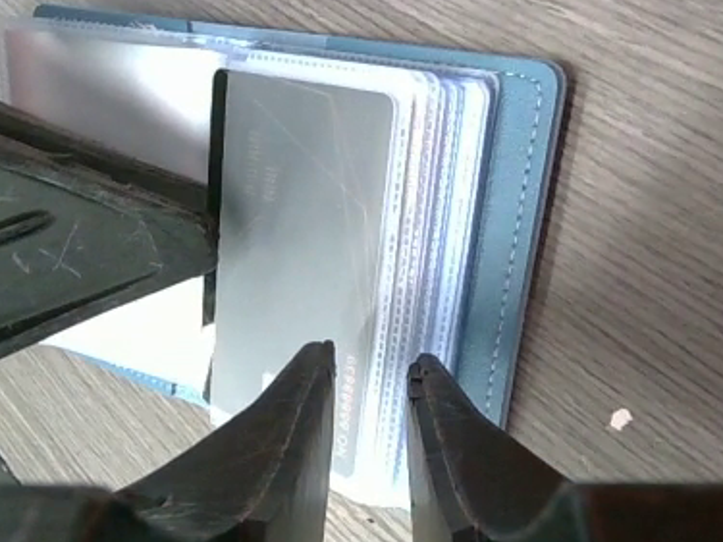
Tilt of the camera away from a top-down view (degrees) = 40
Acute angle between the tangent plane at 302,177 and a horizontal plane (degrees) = 2
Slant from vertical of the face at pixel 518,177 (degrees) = 82
